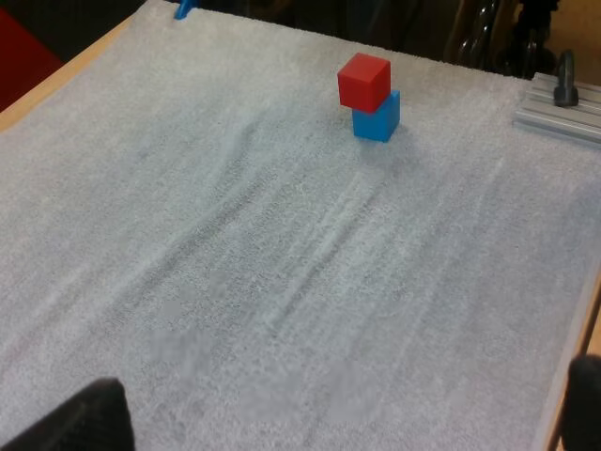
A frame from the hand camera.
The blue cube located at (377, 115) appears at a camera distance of 0.568 m.
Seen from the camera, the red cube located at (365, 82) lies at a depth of 0.535 m.
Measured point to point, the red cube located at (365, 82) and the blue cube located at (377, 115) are 0.043 m apart.
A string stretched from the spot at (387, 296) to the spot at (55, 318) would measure 0.275 m.
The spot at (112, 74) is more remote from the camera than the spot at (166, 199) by 0.170 m.
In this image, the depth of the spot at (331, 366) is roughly 0.418 m.
